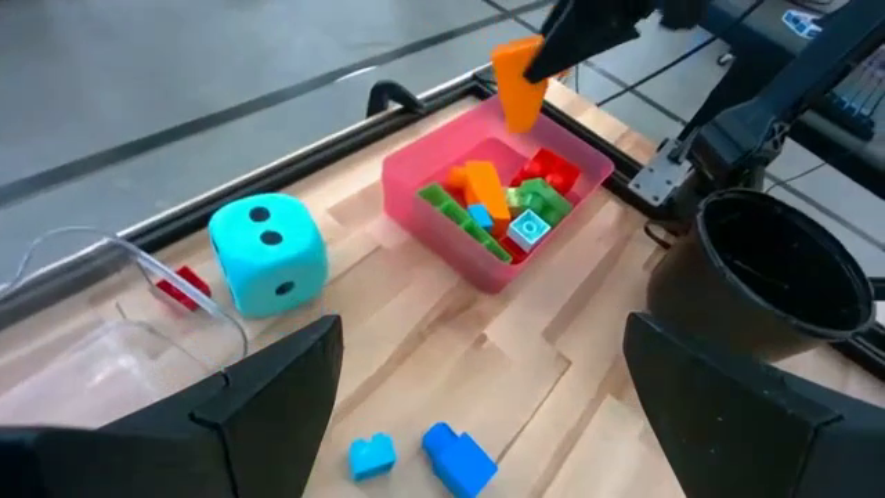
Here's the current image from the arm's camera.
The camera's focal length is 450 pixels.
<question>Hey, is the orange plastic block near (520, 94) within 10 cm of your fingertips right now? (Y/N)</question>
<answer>N</answer>
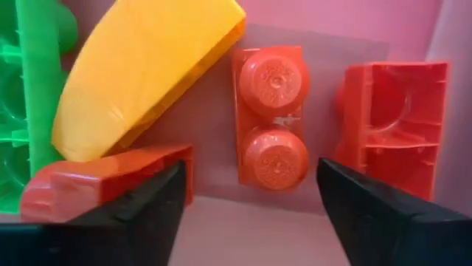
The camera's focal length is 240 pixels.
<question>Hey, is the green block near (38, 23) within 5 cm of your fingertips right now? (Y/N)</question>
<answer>N</answer>
